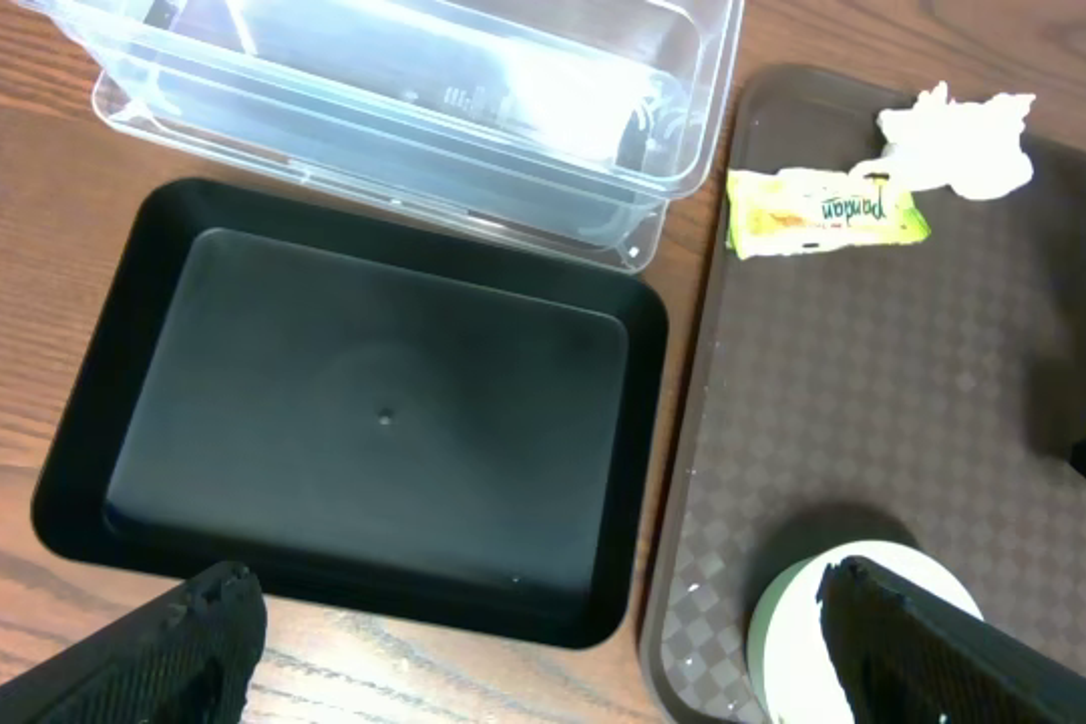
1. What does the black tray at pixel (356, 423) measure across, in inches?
7.7 in
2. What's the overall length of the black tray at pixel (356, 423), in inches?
10.9 in
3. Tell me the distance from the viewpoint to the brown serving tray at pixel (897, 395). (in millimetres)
390 mm
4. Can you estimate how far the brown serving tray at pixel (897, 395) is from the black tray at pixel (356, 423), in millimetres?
314 mm
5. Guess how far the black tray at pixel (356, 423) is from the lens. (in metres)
0.342 m
